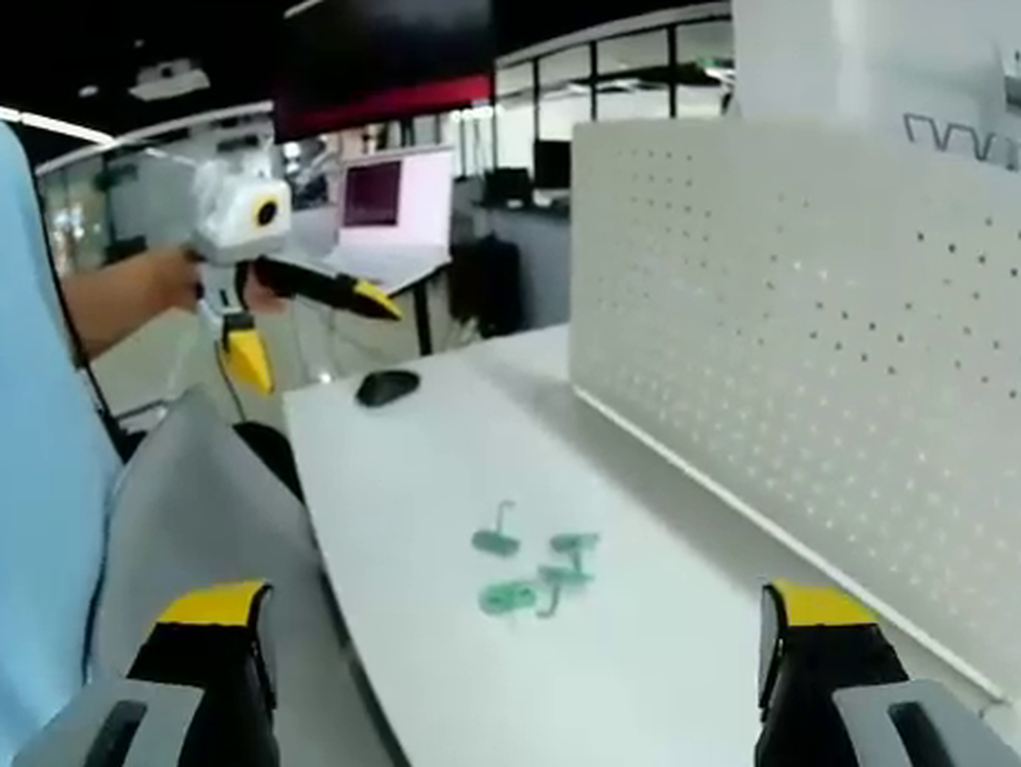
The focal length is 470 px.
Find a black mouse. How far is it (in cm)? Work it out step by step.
Position in the image: (387, 387)
Endpoints: (359, 389), (418, 389)
Size in the image = 418 − 359 = 59 px
True size ≈ 8.7 cm
Depth = focal length × true size ÷ size in the image = 470 × 8.7 ÷ 59 = 69.3 cm
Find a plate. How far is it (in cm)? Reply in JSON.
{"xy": [885, 356], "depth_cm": 27.1}
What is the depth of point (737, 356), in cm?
40.5
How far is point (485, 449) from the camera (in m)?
0.545
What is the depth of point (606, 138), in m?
0.479
